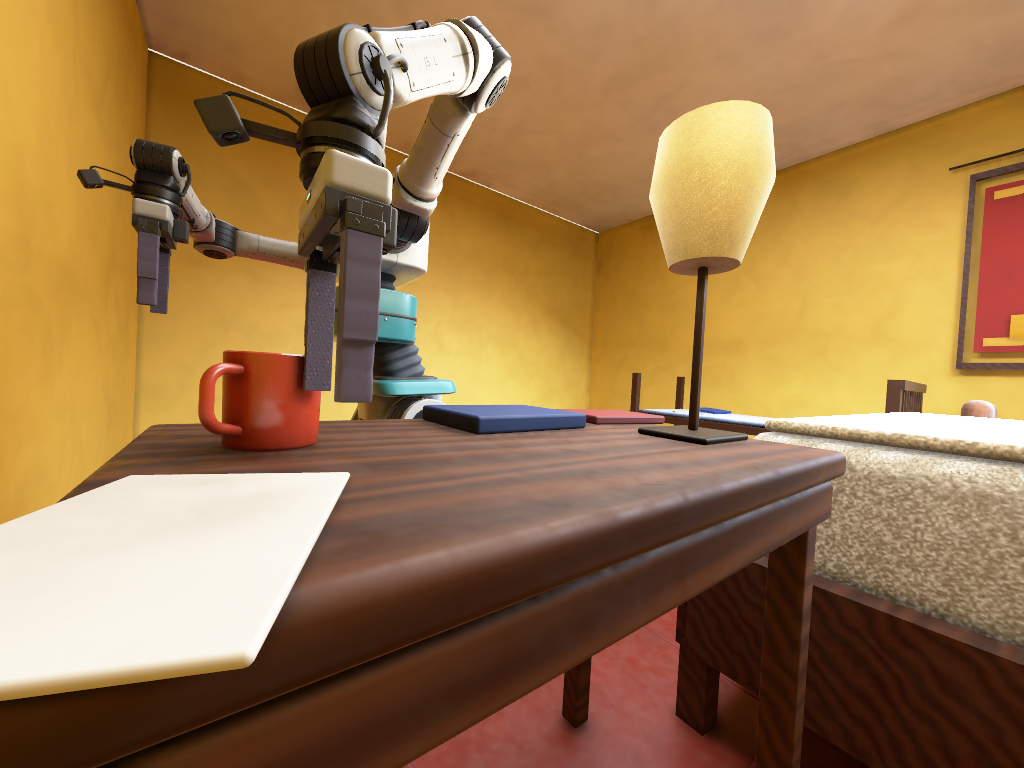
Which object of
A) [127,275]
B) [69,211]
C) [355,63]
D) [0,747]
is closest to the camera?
[0,747]

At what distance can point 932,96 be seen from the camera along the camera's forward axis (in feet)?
9.709

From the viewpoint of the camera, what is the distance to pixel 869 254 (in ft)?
11.329

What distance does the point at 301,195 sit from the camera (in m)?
3.582

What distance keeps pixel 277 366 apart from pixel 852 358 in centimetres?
462.8

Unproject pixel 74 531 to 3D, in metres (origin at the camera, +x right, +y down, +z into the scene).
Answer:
(-0.197, 0.067, 0.172)

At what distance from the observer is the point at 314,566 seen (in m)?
0.163

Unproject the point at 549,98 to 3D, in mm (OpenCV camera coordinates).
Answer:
(316, -2404, 3204)

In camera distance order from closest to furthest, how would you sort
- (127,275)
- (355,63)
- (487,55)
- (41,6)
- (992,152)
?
(355,63), (487,55), (41,6), (127,275), (992,152)

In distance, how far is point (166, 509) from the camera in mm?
203

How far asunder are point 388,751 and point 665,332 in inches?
211.48

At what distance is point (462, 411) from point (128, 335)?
134.28 inches

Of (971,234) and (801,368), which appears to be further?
(801,368)

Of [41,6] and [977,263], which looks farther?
[977,263]

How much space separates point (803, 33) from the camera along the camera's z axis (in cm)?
250.1

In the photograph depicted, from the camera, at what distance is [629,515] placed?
0.262 meters

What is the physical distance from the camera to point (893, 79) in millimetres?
2822

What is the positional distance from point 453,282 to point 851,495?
4297 mm

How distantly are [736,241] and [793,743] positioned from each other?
0.764 m

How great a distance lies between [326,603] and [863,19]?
3.977m

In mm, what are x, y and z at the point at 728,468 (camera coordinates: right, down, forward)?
(235, 92, 412)

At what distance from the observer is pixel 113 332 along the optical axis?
235.6 cm

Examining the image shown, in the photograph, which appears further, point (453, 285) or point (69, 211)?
point (453, 285)
